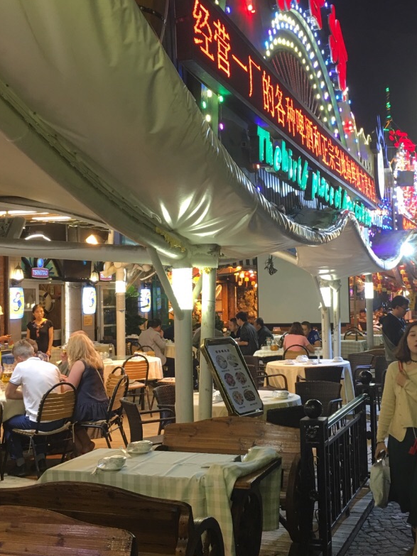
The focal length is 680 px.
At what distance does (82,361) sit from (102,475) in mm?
3964

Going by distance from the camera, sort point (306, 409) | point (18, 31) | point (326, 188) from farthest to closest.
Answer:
1. point (326, 188)
2. point (306, 409)
3. point (18, 31)

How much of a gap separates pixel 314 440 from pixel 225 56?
15.2ft

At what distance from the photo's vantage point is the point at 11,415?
8.55 metres

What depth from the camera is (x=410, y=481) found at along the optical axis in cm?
545

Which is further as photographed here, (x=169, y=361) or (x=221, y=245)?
(x=169, y=361)

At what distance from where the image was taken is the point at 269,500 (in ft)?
16.5

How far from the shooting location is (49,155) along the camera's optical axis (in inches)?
160

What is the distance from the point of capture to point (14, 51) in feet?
10.0

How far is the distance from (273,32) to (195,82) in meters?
4.20

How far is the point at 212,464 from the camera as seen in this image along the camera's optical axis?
181 inches

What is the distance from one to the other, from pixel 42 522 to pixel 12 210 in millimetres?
4135

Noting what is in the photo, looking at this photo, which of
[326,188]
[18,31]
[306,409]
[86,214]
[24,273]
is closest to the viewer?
[18,31]

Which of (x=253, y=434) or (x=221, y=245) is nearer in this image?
(x=253, y=434)

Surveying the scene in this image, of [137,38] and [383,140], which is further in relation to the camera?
[383,140]

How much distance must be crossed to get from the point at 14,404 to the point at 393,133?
2632cm

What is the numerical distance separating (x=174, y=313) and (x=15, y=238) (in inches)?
79.0

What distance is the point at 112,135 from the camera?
4.01 m

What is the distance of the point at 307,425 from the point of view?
5.21 metres

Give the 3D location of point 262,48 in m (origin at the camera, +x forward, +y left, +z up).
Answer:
(11.86, -0.96, 4.07)

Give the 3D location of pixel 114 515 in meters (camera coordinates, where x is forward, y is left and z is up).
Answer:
(3.88, 0.53, -1.33)

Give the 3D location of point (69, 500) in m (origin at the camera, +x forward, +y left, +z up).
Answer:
(3.89, 0.78, -1.25)

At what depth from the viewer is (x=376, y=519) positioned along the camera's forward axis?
6690 mm
